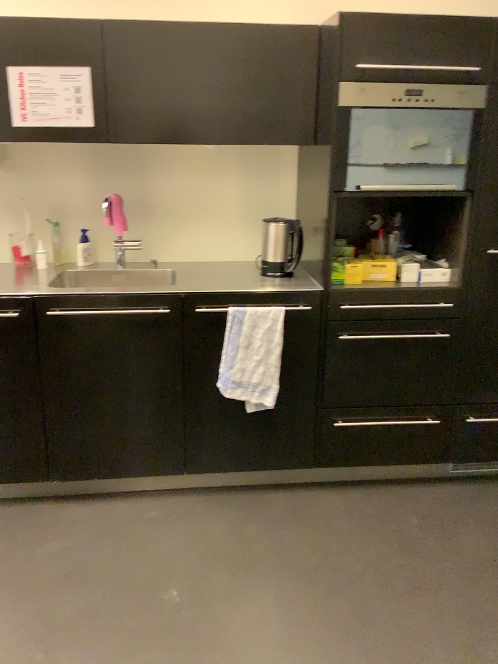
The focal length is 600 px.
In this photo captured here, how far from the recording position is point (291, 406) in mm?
2495

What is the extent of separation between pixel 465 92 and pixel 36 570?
2304mm

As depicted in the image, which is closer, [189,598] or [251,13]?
[189,598]

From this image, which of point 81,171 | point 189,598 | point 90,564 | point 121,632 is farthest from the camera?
point 81,171

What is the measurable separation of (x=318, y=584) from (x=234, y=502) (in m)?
0.57

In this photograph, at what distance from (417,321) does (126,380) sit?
120cm

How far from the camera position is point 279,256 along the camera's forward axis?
8.17 ft

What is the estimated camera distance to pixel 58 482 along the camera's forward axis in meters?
2.47

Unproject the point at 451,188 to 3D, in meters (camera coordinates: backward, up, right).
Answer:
(-2.30, 0.55, 0.78)

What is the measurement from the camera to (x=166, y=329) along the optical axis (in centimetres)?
232

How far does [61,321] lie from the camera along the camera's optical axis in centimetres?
226

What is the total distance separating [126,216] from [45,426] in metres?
1.02

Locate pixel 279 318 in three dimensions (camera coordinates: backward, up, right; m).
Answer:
(-2.37, 0.05, 0.12)

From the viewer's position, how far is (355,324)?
2424 millimetres

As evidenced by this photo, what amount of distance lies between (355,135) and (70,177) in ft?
4.26

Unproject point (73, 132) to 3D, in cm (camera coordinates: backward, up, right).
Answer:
(-230, 78, -68)

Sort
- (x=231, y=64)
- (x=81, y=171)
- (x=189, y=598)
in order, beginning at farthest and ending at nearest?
(x=81, y=171) > (x=231, y=64) > (x=189, y=598)

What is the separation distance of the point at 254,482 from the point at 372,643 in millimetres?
885

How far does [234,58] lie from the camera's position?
2284 mm

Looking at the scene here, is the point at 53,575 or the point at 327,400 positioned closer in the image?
the point at 53,575

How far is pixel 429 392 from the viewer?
2560 mm

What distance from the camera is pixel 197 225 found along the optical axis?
2825 millimetres

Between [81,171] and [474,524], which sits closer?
[474,524]
